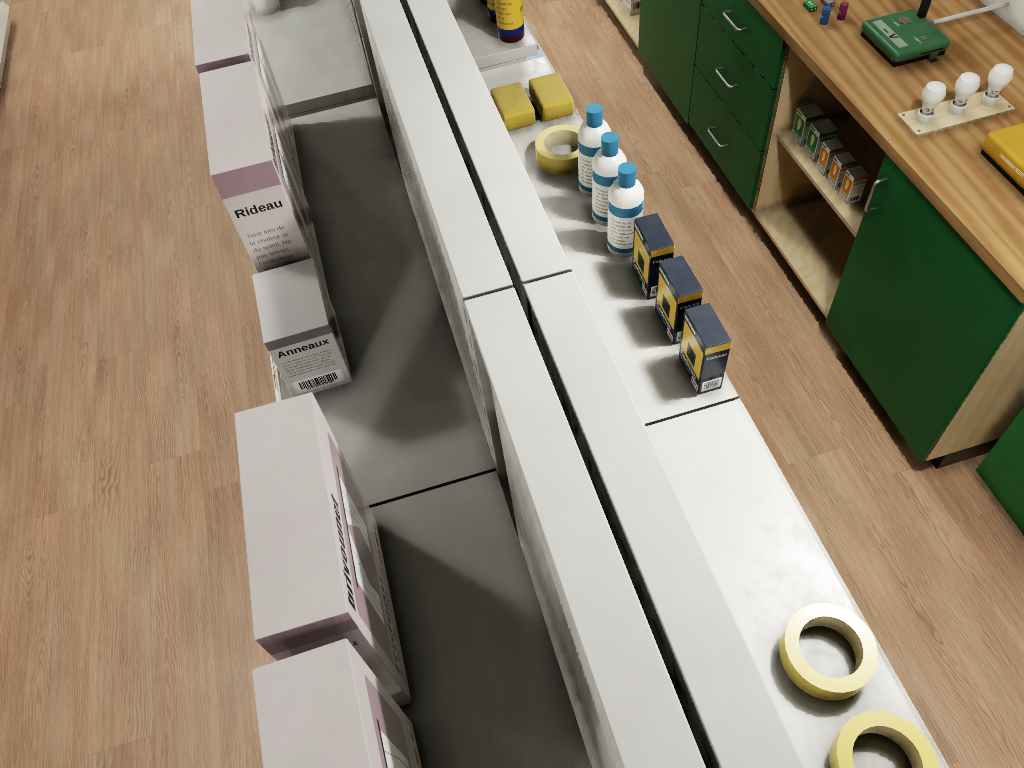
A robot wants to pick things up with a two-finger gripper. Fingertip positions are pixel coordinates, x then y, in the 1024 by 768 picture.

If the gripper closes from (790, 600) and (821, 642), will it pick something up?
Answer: Yes

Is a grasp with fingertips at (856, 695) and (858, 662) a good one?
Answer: No

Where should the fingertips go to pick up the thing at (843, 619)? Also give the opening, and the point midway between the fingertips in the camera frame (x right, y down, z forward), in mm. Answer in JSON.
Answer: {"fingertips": [[842, 667], [872, 690]], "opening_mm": 40, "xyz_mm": [426, 363, 998]}

